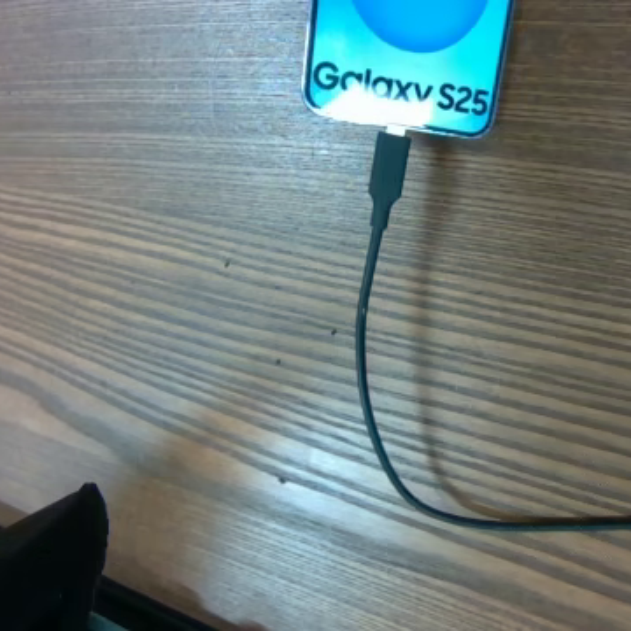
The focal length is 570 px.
<question>How far sideways, vertically and forward or back is the phone located at (405,55) from the tool tip? Roughly is fine.</question>
<answer>Right 1cm, up 7cm, forward 14cm.</answer>
